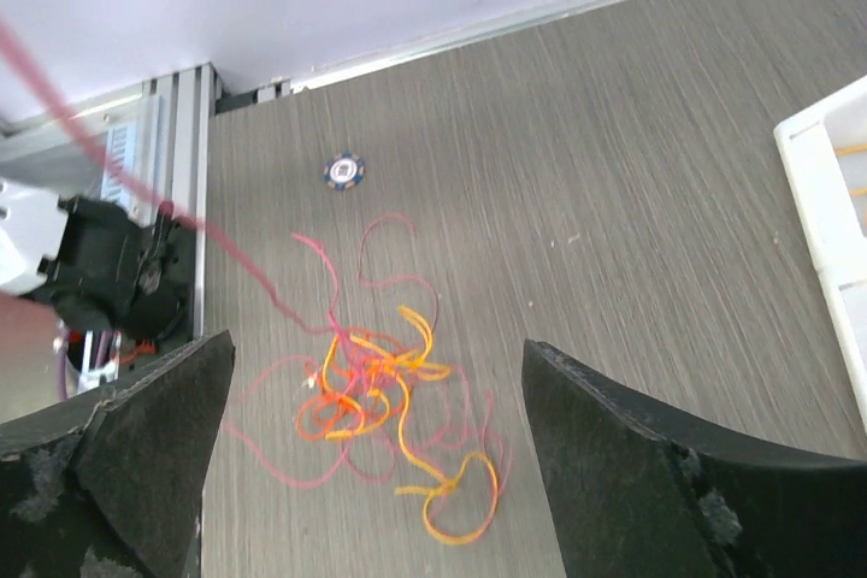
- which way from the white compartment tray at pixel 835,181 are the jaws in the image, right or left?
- Left
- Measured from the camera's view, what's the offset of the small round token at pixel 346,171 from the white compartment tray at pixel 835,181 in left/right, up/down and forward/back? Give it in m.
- 0.345 m to the left / 0.041 m up / 0.155 m forward
